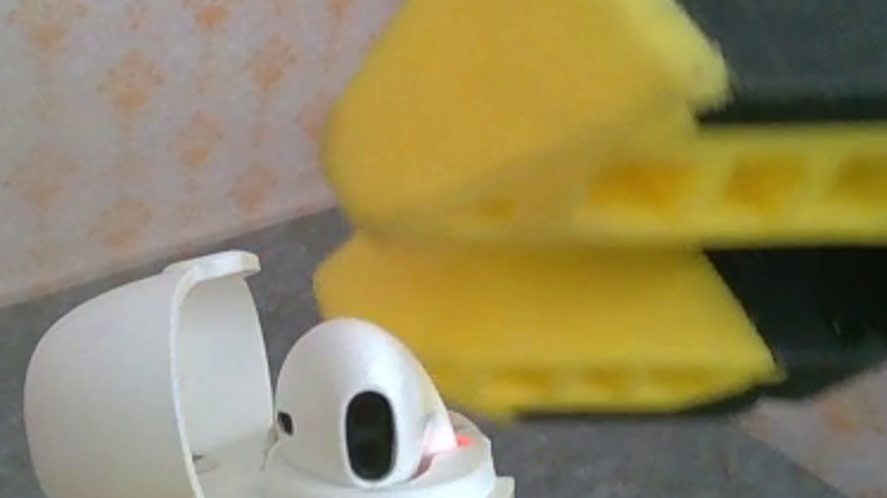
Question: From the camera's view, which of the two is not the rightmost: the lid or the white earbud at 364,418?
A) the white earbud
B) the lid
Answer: B) the lid

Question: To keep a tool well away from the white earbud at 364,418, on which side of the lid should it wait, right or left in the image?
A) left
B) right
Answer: A) left

